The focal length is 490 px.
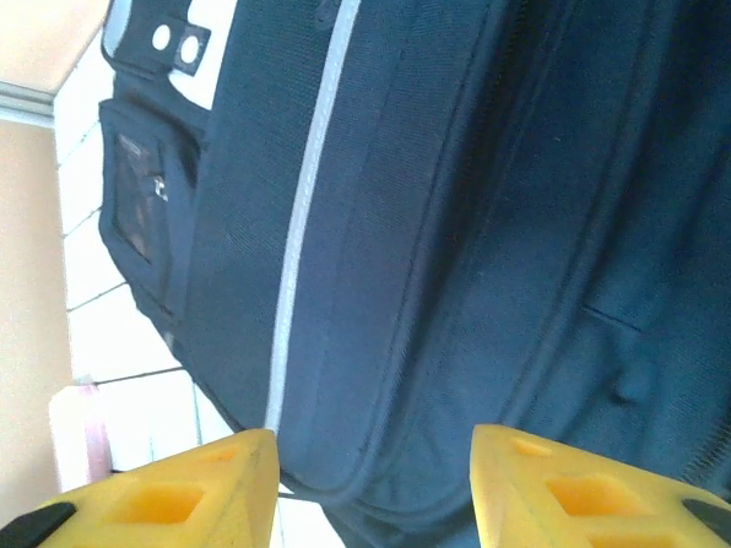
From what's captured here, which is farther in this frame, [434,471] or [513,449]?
[434,471]

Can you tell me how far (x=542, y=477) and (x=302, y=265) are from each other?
0.118 meters

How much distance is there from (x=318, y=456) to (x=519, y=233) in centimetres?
11.3

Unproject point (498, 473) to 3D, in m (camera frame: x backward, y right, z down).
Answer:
(-0.075, 0.021, 0.031)

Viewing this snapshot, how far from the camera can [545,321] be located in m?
0.150

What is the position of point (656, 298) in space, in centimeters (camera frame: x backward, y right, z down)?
(-14.0, 8.4, 0.7)

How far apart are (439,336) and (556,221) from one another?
5.3 cm

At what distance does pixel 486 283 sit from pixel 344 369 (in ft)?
0.191

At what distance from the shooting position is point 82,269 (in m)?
0.598

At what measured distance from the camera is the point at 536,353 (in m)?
0.153

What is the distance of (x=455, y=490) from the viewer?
176 mm

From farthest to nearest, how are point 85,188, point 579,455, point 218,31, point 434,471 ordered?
1. point 85,188
2. point 218,31
3. point 434,471
4. point 579,455

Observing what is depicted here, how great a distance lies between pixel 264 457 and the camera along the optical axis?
0.084m

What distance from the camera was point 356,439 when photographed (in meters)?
0.179

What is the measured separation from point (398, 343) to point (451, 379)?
0.079ft

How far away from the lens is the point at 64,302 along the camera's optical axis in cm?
67.4

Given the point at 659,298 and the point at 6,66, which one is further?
the point at 6,66

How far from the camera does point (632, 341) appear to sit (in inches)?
5.67

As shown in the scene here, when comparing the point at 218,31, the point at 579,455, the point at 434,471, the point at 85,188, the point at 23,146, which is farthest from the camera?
the point at 23,146

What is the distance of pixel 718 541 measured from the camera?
0.054 meters

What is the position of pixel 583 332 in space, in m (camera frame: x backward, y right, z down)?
(-0.148, 0.066, 0.018)

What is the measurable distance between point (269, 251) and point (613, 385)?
0.439 ft

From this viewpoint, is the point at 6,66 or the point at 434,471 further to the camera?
the point at 6,66
